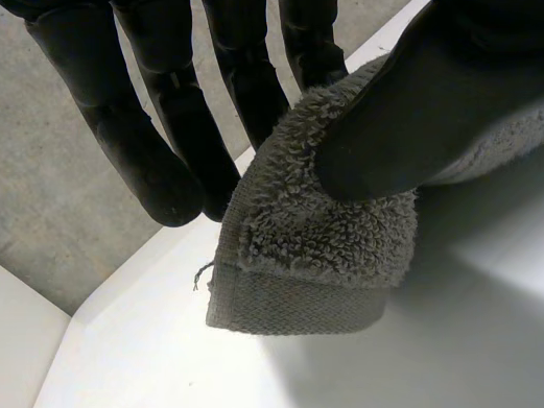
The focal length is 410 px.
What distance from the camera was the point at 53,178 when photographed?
61.5 cm

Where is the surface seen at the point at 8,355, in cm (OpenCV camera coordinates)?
(-31.0, 17.9, 48.5)

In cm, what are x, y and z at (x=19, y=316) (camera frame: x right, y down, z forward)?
(-33.8, 15.2, 55.3)

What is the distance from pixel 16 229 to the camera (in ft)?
2.02

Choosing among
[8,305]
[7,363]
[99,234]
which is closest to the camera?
[7,363]

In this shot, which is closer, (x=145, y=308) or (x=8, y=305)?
(x=145, y=308)

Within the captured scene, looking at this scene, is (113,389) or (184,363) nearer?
(184,363)

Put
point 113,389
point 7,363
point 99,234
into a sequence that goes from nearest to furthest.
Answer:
1. point 113,389
2. point 7,363
3. point 99,234

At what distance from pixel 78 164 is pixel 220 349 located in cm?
45.3

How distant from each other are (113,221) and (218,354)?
1.433 ft

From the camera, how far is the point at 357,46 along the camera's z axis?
68.4 centimetres

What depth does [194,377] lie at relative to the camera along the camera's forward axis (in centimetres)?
27.1

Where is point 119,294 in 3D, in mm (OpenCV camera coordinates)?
(-201, 120, 543)

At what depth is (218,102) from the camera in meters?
0.65

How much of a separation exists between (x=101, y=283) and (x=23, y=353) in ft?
0.55

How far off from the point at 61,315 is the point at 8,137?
0.882ft

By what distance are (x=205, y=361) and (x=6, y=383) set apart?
31.2 cm

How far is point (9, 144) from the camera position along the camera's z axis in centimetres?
59.2

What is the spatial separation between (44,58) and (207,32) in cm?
22.6

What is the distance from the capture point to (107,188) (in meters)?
0.64

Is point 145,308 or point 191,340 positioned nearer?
point 191,340

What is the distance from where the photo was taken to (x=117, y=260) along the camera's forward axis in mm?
660

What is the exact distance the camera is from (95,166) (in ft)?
2.05
